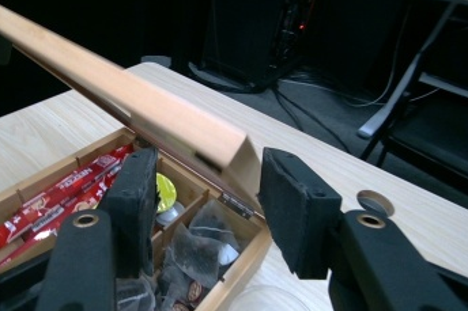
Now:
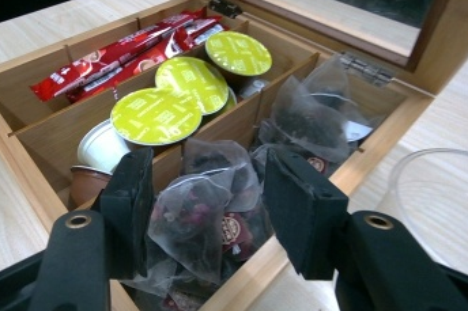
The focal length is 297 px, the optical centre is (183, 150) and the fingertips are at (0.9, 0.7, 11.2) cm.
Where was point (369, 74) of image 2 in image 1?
[241, 207]
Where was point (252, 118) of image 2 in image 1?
[161, 245]
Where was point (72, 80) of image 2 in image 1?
[22, 227]
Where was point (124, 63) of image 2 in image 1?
[64, 203]
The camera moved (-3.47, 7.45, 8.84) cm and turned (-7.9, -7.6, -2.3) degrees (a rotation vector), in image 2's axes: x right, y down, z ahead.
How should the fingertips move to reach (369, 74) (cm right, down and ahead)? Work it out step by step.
Match in image 1: (241, 207)
Lens distortion: small
Corrected for the turn = (241, 207) rotated by (7.9, 7.6, 2.3) degrees = (280, 170)
Shift in y = 170 - 74 = 96 px
Pixels from centre = 170 - 150 = 20 px
Depth = (focal length · move down - pixels from centre · move ahead) / shift = (297 · 7.45 - 20 · 8.84) / 96 = (2212.65 - 176.8) / 96 = 2035.85 / 96 = 21.2 cm
Right of the camera ≈ 13.5 cm
Down from the camera ≈ -5.5 cm
From the fingertips = (right, down, depth) - fingertips = (13.5, -5.5, 21.2) - (0.9, 0.7, 11.2) = (12.6, -6.2, 10.0) cm
Between the fingers? no
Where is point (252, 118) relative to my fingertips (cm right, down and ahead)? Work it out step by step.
Match in image 1: (161, 245)
Lens distortion: small
Corrected for the turn = (161, 245) rotated by (7.9, 7.6, 2.3) degrees = (198, 201)
Shift in y = 201 - 118 = 83 px
Pixels from centre = 201 - 150 = 51 px
Depth = (focal length · move down - pixels from centre · move ahead) / shift = (297 · 7.45 - 51 · 8.84) / 83 = (2212.65 - 450.84) / 83 = 1761.81 / 83 = 21.2 cm
Right of the camera = (x - centre x) · depth / focal length = (252 - 183) · 21.2 / 297 = 4.9 cm
Down from the camera = (y - centre y) · depth / focal length = (118 - 150) · 21.2 / 297 = -2.3 cm
From the fingertips = (right, down, depth) - fingertips = (4.9, -2.3, 21.2) - (0.9, 0.7, 11.2) = (4.0, -3.0, 10.0) cm
Between the fingers? no
